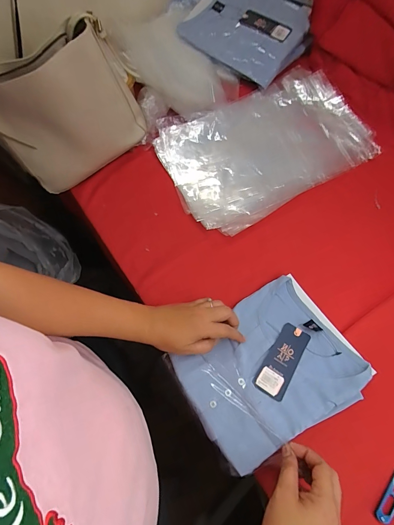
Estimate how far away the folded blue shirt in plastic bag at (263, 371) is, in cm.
47.4
